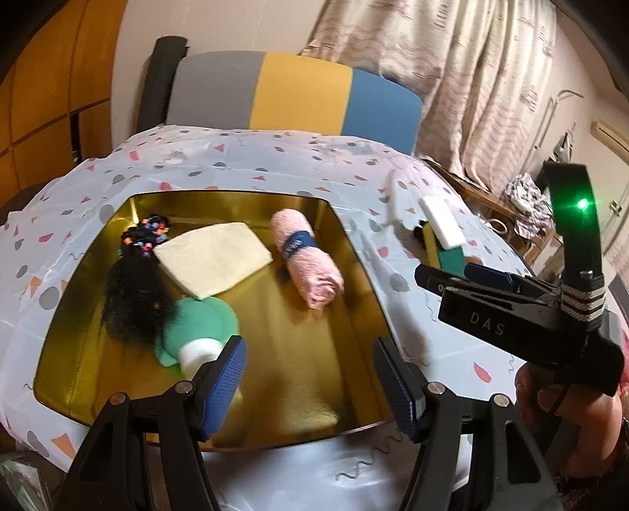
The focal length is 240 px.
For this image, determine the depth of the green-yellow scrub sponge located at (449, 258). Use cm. Its depth is about 34.6 cm.
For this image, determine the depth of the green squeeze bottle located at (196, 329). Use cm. Its depth is about 16.2 cm.
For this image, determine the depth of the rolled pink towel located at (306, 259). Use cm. Its depth is about 23.0 cm.
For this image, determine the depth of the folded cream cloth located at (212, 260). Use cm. Its depth is about 23.1 cm.
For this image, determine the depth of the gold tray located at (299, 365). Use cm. Its depth is about 20.3 cm.
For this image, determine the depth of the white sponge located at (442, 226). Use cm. Its depth is about 34.3 cm.
